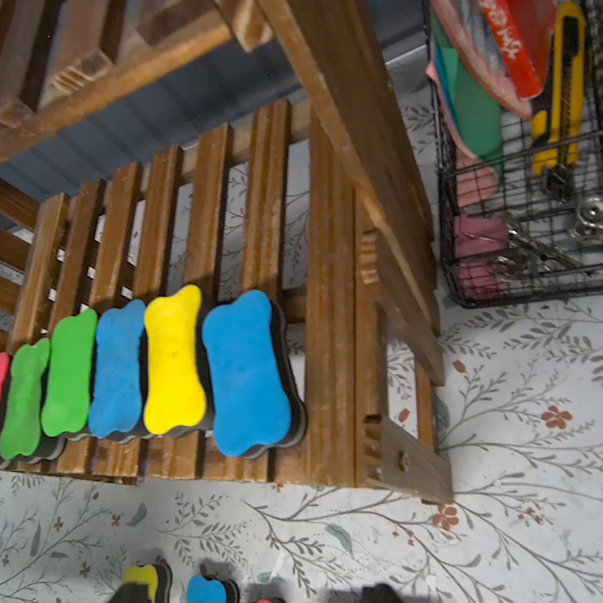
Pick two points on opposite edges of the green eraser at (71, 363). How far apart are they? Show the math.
Real span ~ 7.0 cm
Edges: (62, 434), (78, 315)
Span in pixels = sqrt((78 - 62)**2 + (434 - 315)**2) = 120 px
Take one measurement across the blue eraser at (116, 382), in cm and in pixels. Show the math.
Real span ~ 7.2 cm
Edges: (116, 438), (117, 309)
Span in pixels = sqrt((117 - 116)**2 + (438 - 309)**2) = 129 px
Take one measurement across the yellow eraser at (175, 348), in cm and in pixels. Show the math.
Real span ~ 6.9 cm
Edges: (175, 293), (175, 429)
Span in pixels = 429 - 293 = 136 px
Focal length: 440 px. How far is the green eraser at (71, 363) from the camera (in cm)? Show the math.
Depth = focal length * real span / span in pixels = 440 * 7.0 / 120 = 25.7 cm
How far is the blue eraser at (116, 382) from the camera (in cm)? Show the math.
Depth = focal length * real span / span in pixels = 440 * 7.2 / 129 = 24.6 cm
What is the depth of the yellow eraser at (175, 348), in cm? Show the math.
Depth = focal length * real span / span in pixels = 440 * 6.9 / 136 = 22.3 cm
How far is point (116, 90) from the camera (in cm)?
15.2
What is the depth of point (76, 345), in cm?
27.2
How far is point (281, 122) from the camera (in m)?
0.266
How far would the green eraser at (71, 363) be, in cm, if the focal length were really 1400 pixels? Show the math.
Depth = focal length * real span / span in pixels = 1400 * 7.0 / 120 = 81.7 cm
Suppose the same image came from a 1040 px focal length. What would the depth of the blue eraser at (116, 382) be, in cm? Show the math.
Depth = focal length * real span / span in pixels = 1040 * 7.2 / 129 = 58.0 cm
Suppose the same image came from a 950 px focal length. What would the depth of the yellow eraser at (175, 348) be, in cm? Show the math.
Depth = focal length * real span / span in pixels = 950 * 6.9 / 136 = 48.2 cm
